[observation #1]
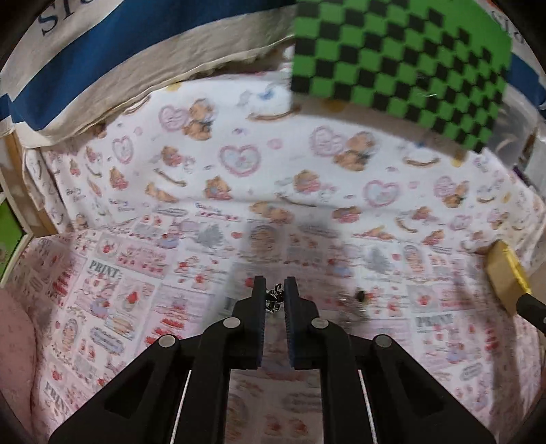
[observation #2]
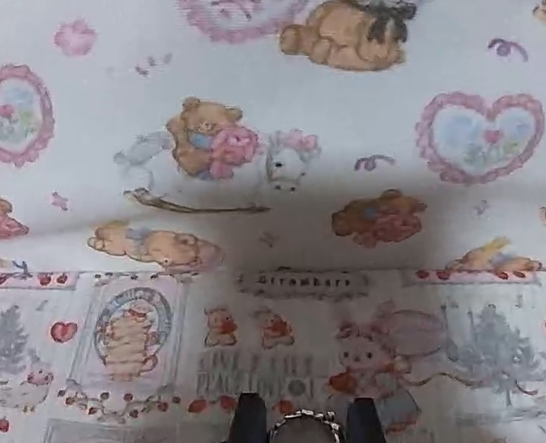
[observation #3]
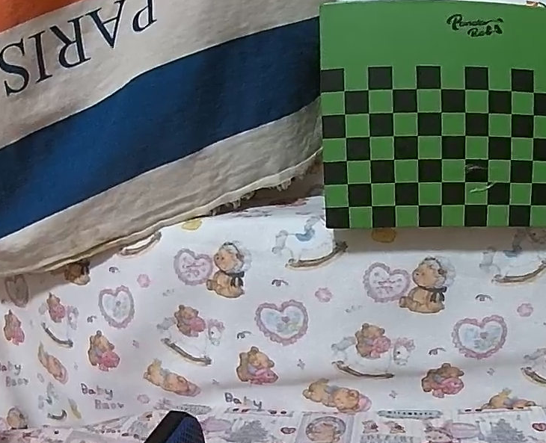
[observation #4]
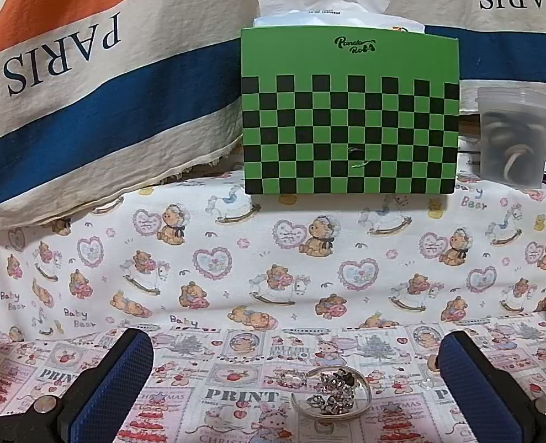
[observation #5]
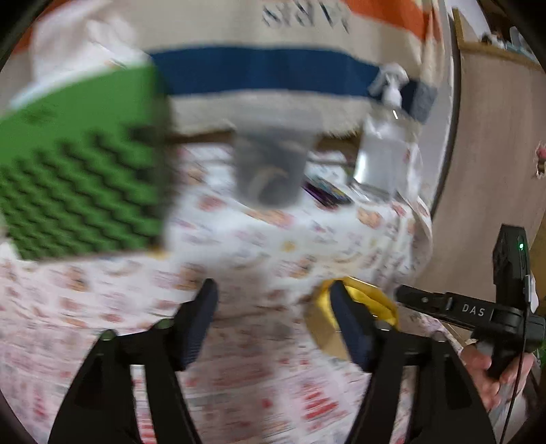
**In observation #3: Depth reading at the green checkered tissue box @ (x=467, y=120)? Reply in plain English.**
It's roughly 22.9 cm from the lens.

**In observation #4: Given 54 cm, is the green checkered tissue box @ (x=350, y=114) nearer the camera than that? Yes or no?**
yes

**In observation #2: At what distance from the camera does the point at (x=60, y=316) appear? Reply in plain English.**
Its depth is about 15.2 cm.

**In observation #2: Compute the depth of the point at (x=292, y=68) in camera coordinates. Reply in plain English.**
Its depth is about 10.6 cm.

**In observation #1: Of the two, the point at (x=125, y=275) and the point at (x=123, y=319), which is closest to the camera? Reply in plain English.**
The point at (x=123, y=319), it seems.

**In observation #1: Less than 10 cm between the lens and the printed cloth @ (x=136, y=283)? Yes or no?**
no

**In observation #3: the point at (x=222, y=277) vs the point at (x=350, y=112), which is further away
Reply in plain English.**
I think the point at (x=222, y=277).

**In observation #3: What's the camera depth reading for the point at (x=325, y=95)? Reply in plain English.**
It's about 24.7 cm away.

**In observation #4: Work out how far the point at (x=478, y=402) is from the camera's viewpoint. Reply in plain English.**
6.9 cm or so.

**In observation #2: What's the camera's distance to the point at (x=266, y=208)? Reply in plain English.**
Estimated at 13.9 cm.

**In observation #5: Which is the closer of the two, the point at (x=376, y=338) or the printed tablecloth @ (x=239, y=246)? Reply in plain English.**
It looks like the point at (x=376, y=338) is nearer.

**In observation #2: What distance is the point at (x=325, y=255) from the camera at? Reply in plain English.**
Depth: 15.5 cm.

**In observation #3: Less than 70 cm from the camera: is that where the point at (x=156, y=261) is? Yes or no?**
yes

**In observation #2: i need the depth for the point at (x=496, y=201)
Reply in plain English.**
Roughly 13.4 cm from the viewpoint.

